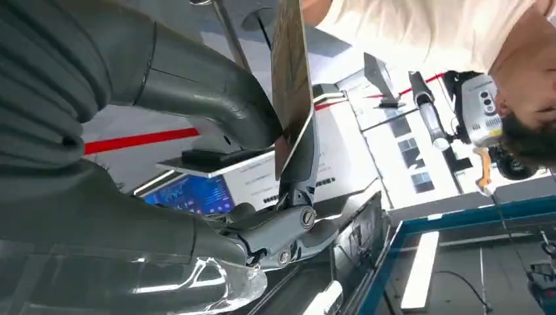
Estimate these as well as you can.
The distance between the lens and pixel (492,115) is one hundred forty-seven centimetres.
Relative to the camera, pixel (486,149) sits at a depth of one hundred fifty-six centimetres.
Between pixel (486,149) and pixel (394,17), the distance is one hundred thirty-eight centimetres.
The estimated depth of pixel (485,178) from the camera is one hundred fifty-eight centimetres.
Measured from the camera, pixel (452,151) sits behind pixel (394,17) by four hundred ninety-three centimetres.
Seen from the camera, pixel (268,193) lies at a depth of six hundred seventy-seven centimetres.
